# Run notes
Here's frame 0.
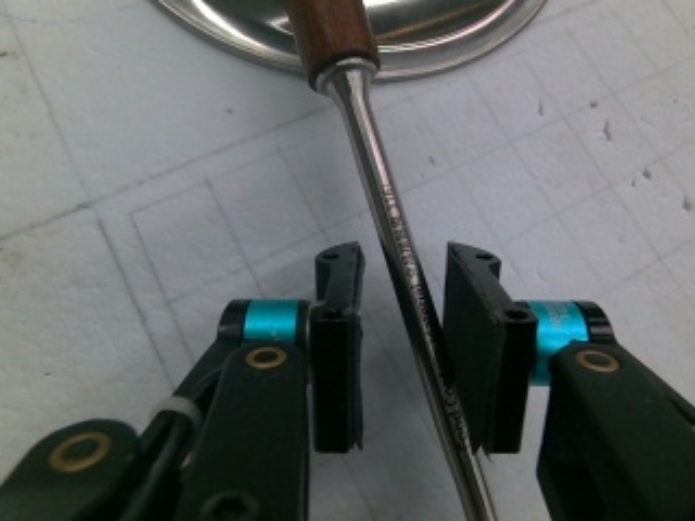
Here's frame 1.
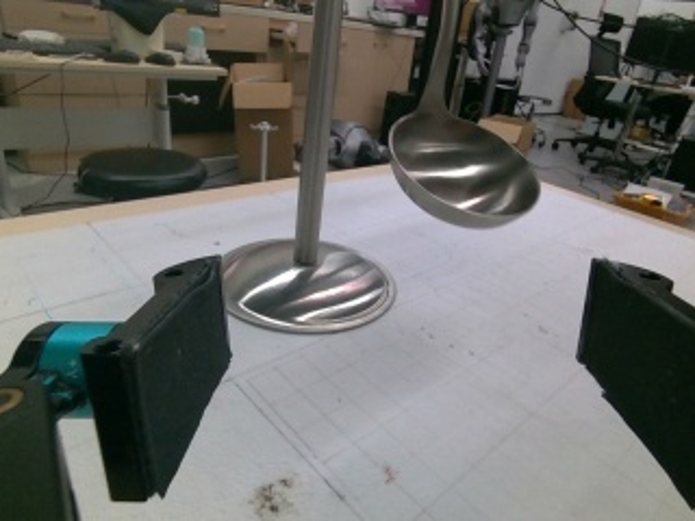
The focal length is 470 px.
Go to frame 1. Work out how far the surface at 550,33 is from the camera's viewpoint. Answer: 3.898 m
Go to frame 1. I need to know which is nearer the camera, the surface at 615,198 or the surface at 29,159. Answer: the surface at 29,159
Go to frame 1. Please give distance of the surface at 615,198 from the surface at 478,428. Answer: 2.974 m
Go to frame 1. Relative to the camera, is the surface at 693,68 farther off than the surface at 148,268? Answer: yep
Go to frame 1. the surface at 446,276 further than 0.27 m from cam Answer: yep
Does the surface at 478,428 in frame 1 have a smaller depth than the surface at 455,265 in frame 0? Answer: nope
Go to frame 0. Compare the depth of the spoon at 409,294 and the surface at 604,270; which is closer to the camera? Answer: the spoon at 409,294
